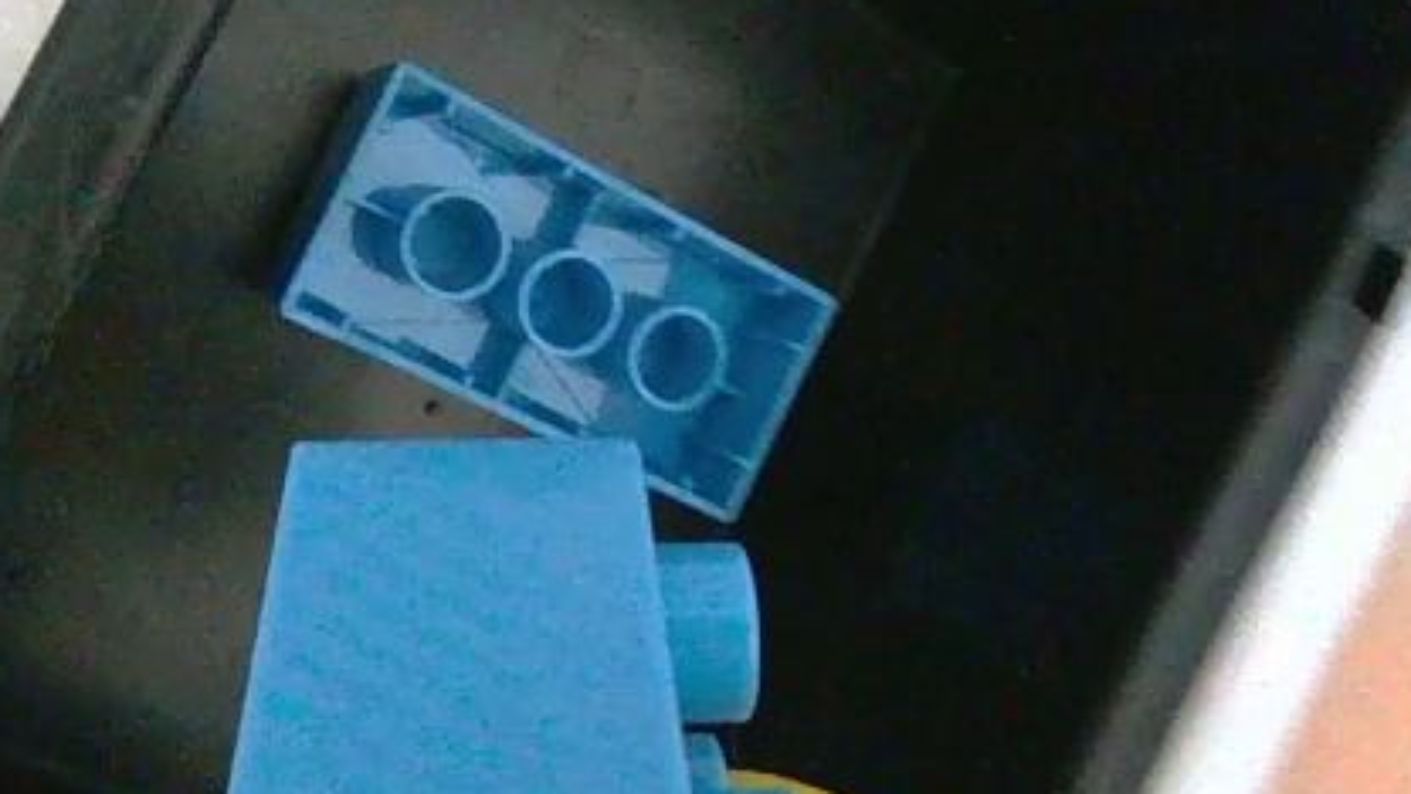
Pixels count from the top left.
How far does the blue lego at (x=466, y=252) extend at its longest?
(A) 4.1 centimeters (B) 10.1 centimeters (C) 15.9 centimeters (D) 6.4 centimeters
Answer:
D
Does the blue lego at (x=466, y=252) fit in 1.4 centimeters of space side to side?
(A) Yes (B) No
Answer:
B
